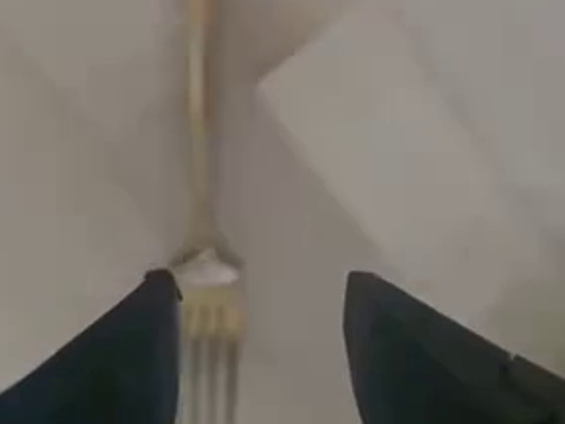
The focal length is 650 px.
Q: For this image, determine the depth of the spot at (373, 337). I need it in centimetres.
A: 9.9cm
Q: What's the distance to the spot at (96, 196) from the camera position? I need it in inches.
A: 8.5in
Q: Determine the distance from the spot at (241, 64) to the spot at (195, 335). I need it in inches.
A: 4.0in
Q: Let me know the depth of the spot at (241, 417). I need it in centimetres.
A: 25.9cm
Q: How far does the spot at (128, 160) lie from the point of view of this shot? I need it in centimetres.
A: 21.3cm
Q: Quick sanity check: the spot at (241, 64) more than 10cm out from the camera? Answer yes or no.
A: yes
